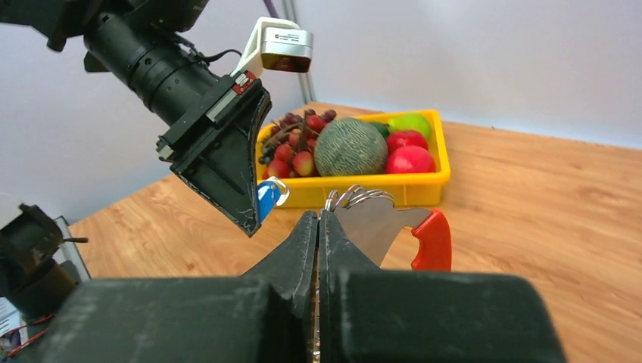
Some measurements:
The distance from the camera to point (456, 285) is 0.033 meters.
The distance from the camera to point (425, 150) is 0.493 meters.
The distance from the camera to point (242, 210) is 0.276 meters.
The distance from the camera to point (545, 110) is 0.598 meters.
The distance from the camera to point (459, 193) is 0.504 meters.
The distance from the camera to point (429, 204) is 0.490 meters.
